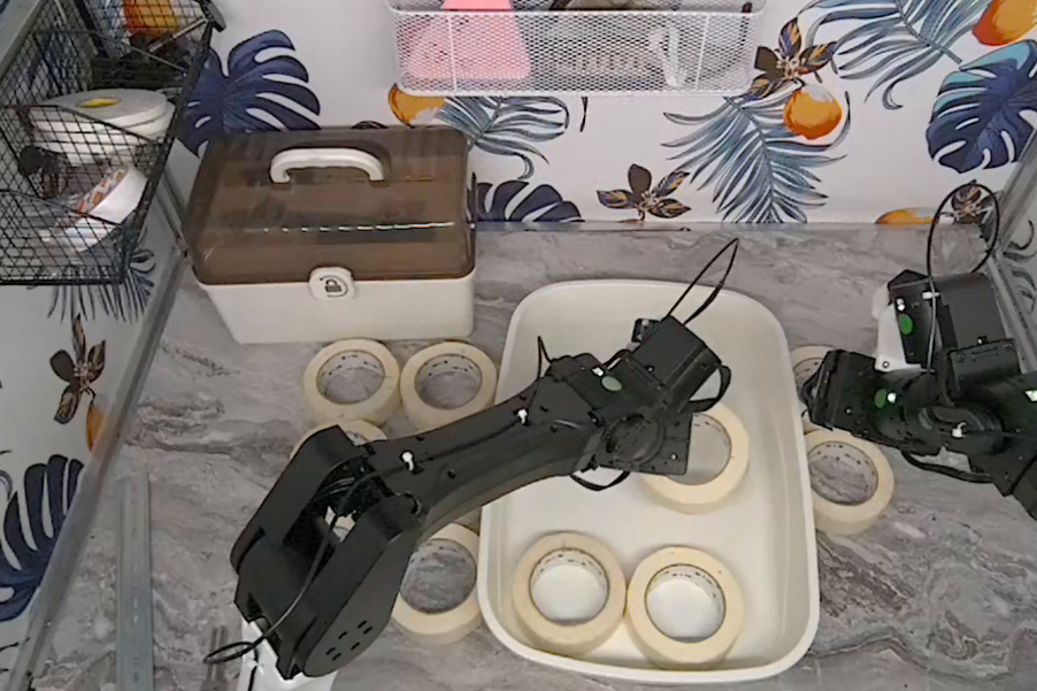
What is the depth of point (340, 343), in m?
1.06
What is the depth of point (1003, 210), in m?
1.22
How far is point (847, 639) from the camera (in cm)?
87.3
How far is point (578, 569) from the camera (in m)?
0.90
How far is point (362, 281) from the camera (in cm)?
100.4
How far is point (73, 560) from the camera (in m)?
0.95
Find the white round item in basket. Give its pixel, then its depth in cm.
(100, 131), 81.0 cm
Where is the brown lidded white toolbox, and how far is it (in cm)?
(300, 235), 93.5 cm
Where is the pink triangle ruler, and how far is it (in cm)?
(475, 39), 88.8 cm
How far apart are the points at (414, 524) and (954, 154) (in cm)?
99.0
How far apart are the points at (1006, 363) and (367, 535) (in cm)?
44.4
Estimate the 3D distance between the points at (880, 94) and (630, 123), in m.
0.32
